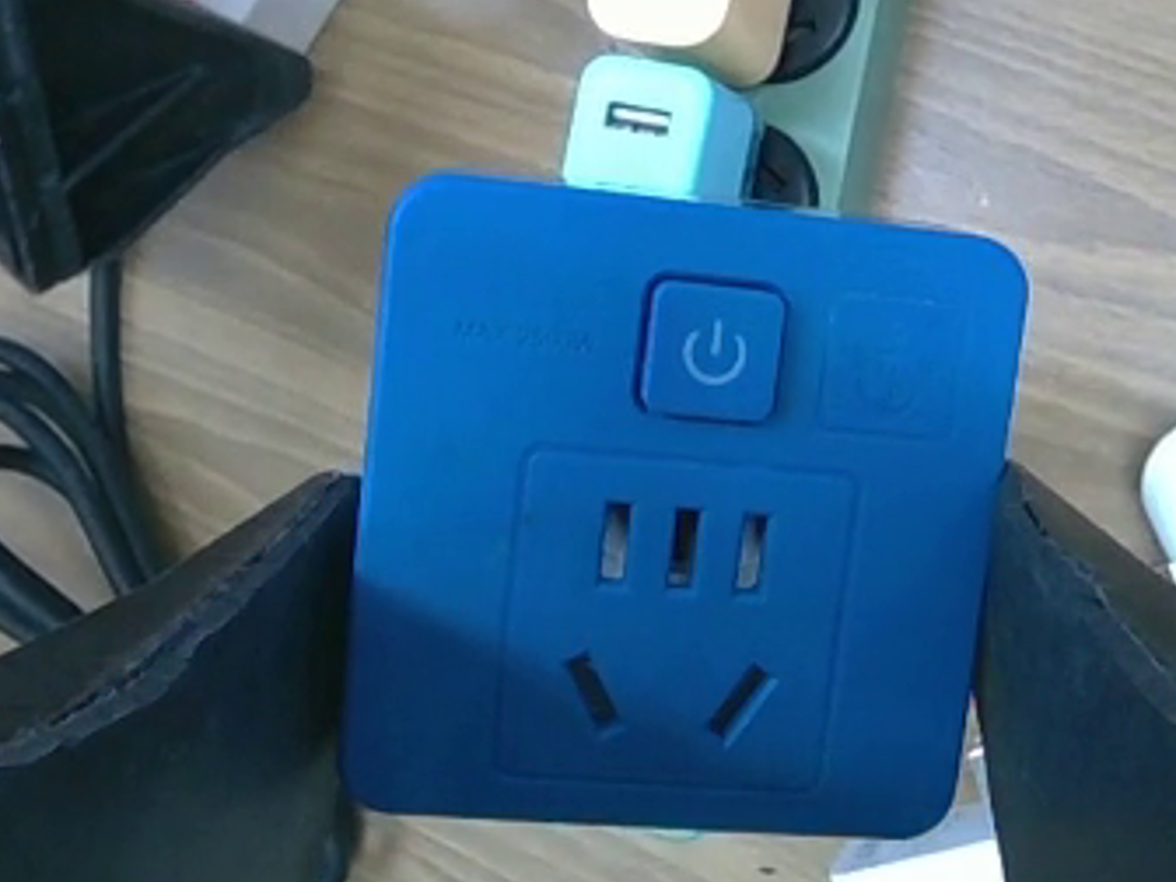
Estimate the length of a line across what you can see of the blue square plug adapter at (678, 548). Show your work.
Actual size ~ 5.7 cm
Edges: (650, 823), (714, 203)
Size in the image = sqrt((714 - 650)**2 + (823 - 203)**2) = 623 px
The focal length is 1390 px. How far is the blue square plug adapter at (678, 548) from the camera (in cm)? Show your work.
Distance from the camera = focal length * actual size / size in the image = 1390 * 5.7 / 623 = 12.7 cm
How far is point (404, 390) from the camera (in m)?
0.12
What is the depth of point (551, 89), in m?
0.34
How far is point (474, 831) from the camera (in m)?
0.34
